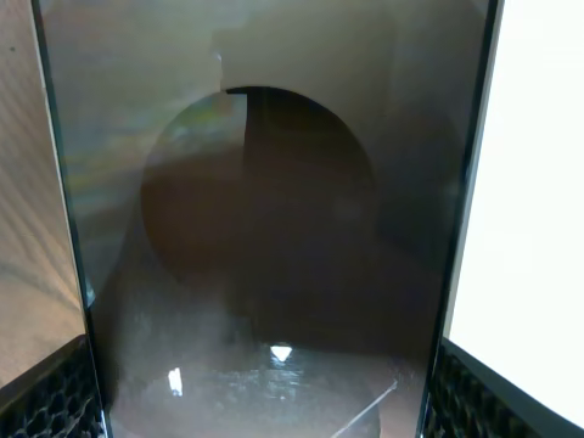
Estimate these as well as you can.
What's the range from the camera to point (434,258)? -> 8.1 cm
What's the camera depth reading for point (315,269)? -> 8.1 cm
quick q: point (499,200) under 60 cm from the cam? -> yep
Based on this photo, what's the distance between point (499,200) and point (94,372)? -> 37.9 cm
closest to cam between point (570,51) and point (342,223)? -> point (342,223)
